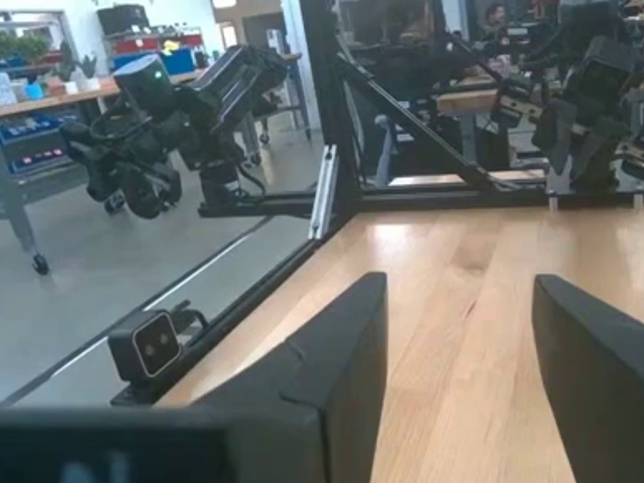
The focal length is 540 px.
The direct distance between the surface at (596, 201) and the surface at (422, 356) works out to 394mm.
The direct distance between the surface at (204, 369) and the surface at (639, 467) works out to 454mm.
The direct distance between the surface at (118, 364) and the surface at (614, 301) works out to 426mm.
